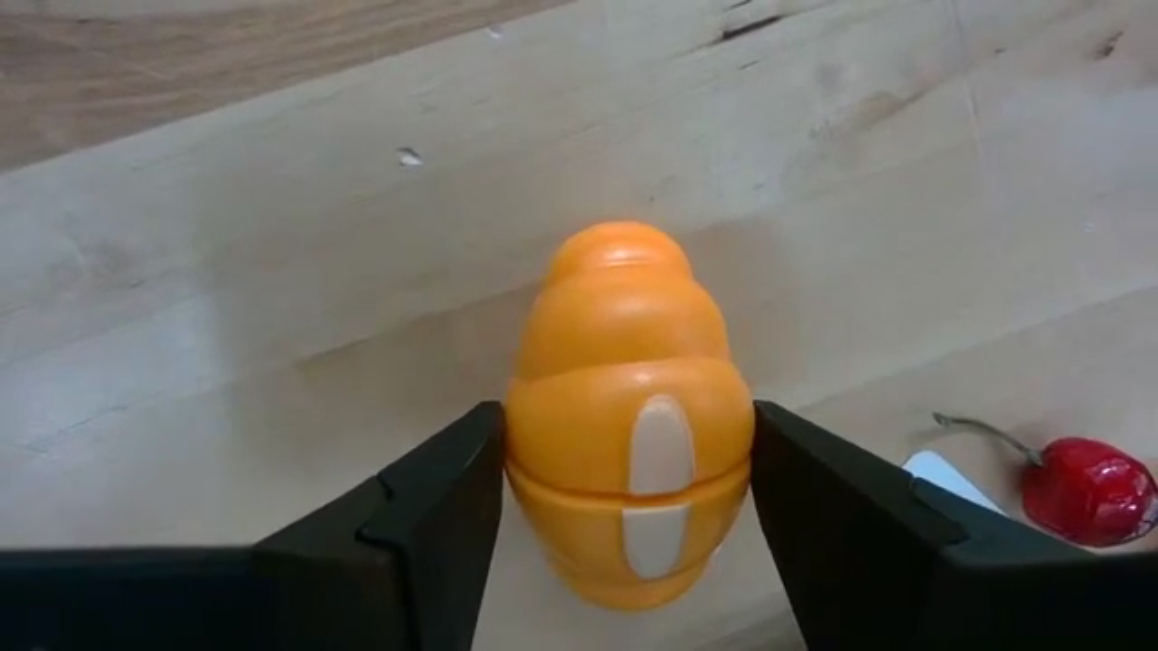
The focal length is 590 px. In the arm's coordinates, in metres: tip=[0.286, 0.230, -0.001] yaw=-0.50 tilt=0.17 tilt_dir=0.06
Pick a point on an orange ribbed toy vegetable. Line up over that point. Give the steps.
Orange ribbed toy vegetable: at (628, 434)
Spot straight below the gripper: (636, 433)
Offset right in the image ≈ -0.006 m
Offset up in the image ≈ 0.009 m
Image right, in the arm's axes = (cos(yaw), sin(yaw)) = (cos(-0.50), sin(-0.50)) = (0.878, -0.479)
Image up, in the arm's axes = (-sin(yaw), cos(yaw)) = (0.479, 0.878)
Move = offset right × image right + offset up × image up = -0.006 × (0.878, -0.479) + 0.009 × (0.479, 0.878) = (-0.001, 0.011) m
Target = tip + move = (0.286, 0.230) + (-0.001, 0.011) = (0.285, 0.241) m
Length of the move = √((-0.001)² + 0.011²) = 0.011 m
Lined up before the move (within 0.02 m)? 0.011 < 0.02, so yes
